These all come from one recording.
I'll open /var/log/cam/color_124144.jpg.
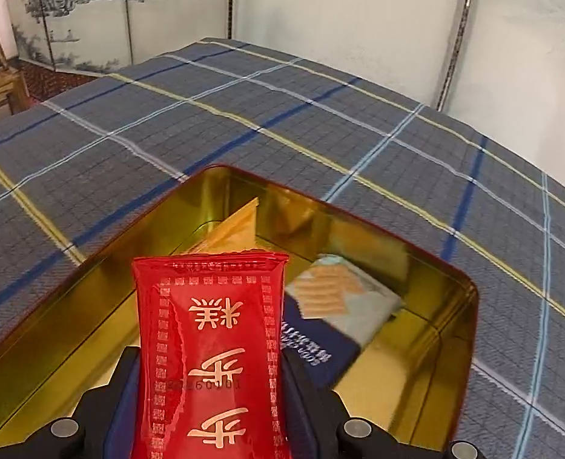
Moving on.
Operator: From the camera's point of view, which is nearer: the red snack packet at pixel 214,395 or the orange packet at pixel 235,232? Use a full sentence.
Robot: When the red snack packet at pixel 214,395 and the orange packet at pixel 235,232 are compared by distance to the camera, the closer is the red snack packet.
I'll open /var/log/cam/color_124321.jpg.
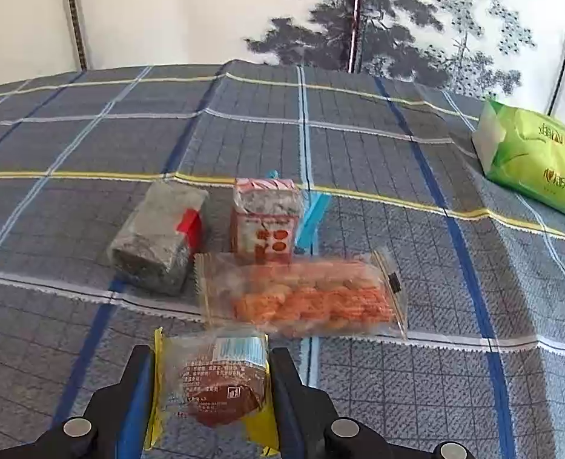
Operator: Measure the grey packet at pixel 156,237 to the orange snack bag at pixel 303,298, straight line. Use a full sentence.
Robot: The distance of the grey packet at pixel 156,237 from the orange snack bag at pixel 303,298 is about 8.0 cm.
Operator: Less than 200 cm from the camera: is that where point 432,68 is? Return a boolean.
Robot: true
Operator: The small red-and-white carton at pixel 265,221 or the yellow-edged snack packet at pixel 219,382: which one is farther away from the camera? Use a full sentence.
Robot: As for the small red-and-white carton at pixel 265,221 and the yellow-edged snack packet at pixel 219,382, the farther away is the small red-and-white carton.
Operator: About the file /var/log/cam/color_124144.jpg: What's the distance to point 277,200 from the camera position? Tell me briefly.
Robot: The z-distance from the camera to point 277,200 is 22.7 cm.
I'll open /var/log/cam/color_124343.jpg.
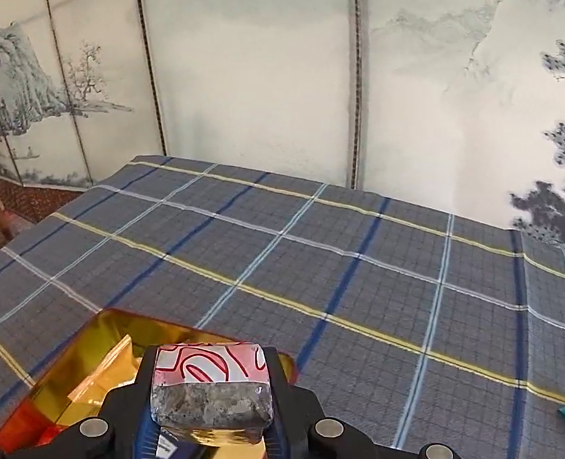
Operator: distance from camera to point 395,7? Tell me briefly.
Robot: The distance between the lens and point 395,7 is 54.9 cm.
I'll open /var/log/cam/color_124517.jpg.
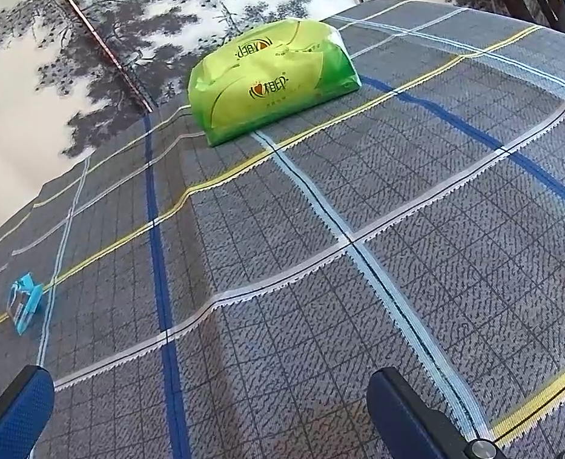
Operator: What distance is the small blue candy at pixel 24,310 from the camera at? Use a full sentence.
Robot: The distance from the camera to the small blue candy at pixel 24,310 comes out to 22.7 cm.
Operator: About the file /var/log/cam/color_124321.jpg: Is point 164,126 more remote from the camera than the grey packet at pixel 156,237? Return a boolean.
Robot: true
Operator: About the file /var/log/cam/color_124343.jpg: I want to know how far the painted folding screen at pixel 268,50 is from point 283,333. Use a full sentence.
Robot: As the crow flies, the painted folding screen at pixel 268,50 to point 283,333 is 57.6 cm.
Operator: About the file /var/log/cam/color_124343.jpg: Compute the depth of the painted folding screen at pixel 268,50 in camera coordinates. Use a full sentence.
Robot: The camera sees the painted folding screen at pixel 268,50 at a depth of 69.3 cm.
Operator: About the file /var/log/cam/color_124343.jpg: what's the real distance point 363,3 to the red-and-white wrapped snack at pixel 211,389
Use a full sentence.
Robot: The Euclidean distance from point 363,3 to the red-and-white wrapped snack at pixel 211,389 measures 67.8 cm.
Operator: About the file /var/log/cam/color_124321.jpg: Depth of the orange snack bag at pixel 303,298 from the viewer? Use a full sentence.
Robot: The camera depth at the orange snack bag at pixel 303,298 is 17.1 cm.
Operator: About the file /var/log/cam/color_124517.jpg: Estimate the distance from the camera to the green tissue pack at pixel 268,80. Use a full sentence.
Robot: The camera depth at the green tissue pack at pixel 268,80 is 27.5 cm.
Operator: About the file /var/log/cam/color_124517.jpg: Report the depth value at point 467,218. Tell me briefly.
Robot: The camera is separated from point 467,218 by 15.9 cm.
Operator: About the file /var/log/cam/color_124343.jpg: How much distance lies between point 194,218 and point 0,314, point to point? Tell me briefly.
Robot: As the crow flies, point 194,218 to point 0,314 is 29.8 cm.
